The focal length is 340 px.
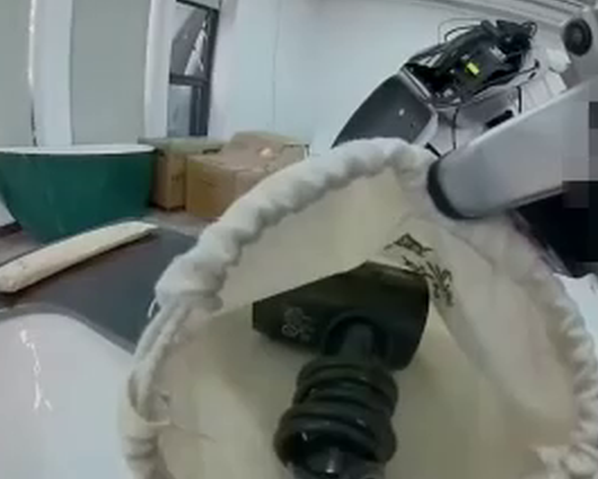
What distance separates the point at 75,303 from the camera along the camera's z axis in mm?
263

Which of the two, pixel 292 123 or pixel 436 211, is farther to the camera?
pixel 292 123

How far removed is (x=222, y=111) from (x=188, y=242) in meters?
3.771

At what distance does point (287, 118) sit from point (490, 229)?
468.8cm

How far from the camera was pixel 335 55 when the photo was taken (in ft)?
14.024

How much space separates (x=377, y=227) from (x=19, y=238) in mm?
2764

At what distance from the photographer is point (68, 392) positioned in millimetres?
201

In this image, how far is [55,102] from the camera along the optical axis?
2.228m

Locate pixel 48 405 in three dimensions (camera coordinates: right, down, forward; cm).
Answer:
(-17.7, 10.2, 18.9)

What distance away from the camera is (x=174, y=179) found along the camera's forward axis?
2664 mm

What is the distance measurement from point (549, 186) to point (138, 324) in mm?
272

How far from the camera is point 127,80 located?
278.8cm

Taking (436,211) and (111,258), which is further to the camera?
(111,258)

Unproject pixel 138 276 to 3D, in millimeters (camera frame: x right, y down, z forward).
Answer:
(-155, 30, 318)

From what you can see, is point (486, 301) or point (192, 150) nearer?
point (486, 301)

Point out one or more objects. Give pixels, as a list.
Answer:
- black hair dryer (350, 308)

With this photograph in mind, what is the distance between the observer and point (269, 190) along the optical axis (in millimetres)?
119

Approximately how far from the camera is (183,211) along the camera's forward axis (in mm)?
2788
